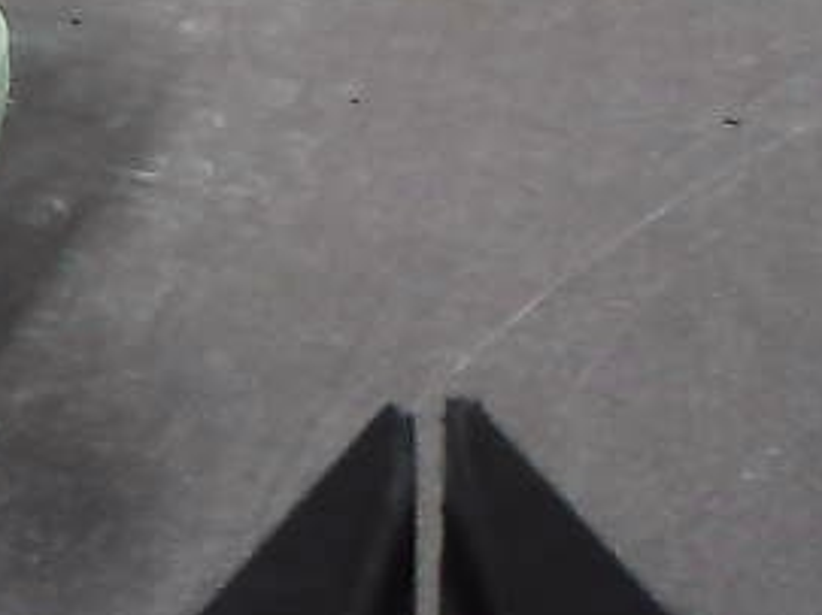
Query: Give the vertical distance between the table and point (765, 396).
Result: Approx. 0.0 cm.
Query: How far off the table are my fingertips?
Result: Approx. 13.3 cm.
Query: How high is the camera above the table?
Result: Approx. 22.0 cm.
